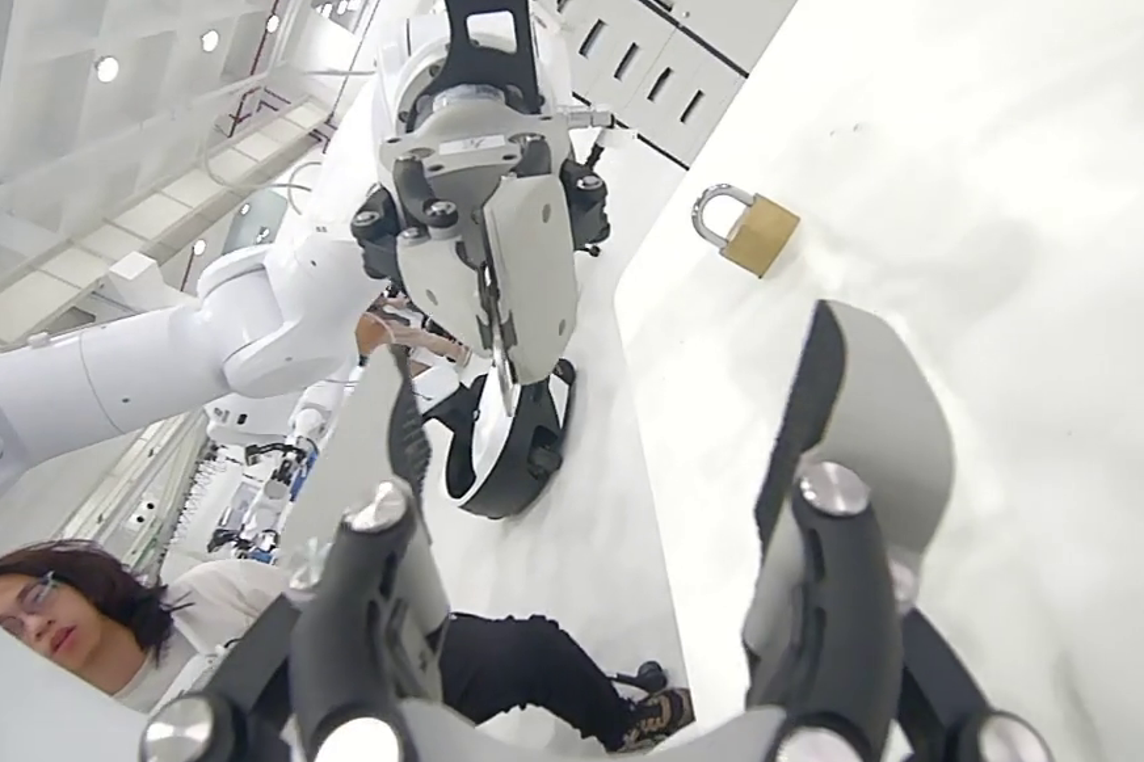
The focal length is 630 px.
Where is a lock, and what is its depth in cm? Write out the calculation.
Position in the image: (747, 228)
Opposite edges: (721, 255), (758, 194)
Apparent size = √((758 - 721)² + (255 - 194)²) = 71 px
Actual size ≈ 4.3 cm
Distance = focal length × actual size / apparent size = 630 × 4.3 / 71 = 38.2 cm
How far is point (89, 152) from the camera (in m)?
4.642
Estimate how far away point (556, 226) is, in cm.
23.3
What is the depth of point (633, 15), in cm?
200.3
